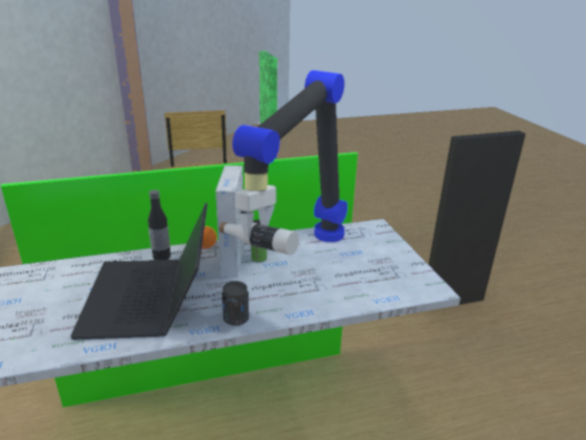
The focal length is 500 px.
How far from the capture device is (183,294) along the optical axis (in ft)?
4.00

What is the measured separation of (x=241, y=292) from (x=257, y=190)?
0.880ft

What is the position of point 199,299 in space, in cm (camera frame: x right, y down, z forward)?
(-26.9, 22.7, 142.2)

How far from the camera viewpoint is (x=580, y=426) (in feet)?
7.29

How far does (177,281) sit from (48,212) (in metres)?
0.72

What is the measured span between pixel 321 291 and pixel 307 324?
0.506 ft

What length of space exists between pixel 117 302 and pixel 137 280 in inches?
4.33

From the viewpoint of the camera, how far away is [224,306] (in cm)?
130.0

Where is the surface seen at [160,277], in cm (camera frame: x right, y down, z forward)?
(-39.9, 17.2, 149.2)

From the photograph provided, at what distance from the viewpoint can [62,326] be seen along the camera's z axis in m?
1.30

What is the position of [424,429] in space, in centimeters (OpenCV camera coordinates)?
(57.3, 91.2, 218.5)

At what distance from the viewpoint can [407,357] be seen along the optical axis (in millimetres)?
2573

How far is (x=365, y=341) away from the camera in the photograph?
2677mm

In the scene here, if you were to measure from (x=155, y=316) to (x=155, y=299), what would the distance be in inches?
3.22

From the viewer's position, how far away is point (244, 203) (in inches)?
48.41

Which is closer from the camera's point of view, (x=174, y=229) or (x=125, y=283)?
(x=125, y=283)

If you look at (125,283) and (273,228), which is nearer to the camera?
(273,228)

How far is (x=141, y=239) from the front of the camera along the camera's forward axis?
1963 millimetres

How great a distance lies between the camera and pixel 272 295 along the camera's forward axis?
144.4cm

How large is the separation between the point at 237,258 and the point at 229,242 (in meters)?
0.06

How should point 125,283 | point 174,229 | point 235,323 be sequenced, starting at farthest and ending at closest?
point 174,229 → point 125,283 → point 235,323

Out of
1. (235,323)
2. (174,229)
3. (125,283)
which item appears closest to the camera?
(235,323)

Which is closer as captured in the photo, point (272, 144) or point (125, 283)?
point (272, 144)
